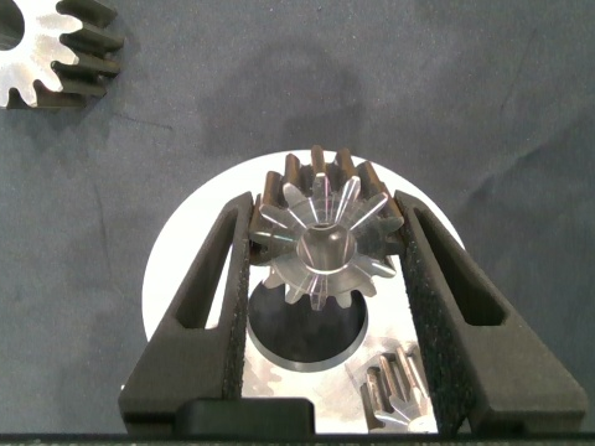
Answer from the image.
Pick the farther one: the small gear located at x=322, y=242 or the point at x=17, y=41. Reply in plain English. The point at x=17, y=41, it's more distant.
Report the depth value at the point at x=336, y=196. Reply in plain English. The camera is 0.103 m from the point at x=336, y=196.
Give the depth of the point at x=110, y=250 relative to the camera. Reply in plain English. I'd estimate 0.168 m.
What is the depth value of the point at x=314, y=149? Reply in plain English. Its depth is about 0.117 m.
